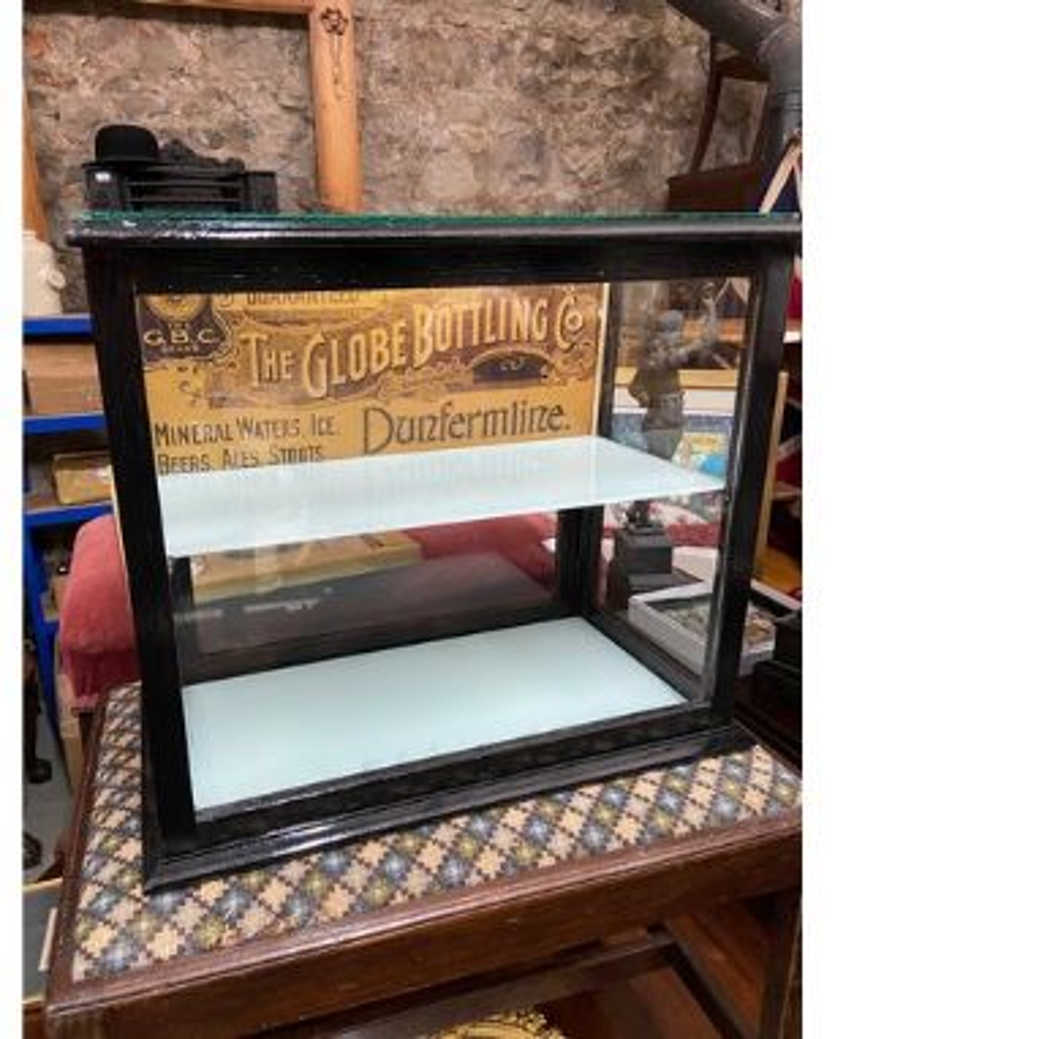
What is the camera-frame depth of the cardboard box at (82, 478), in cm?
221.1
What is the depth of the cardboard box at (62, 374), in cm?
203.1
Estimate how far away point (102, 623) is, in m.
1.260
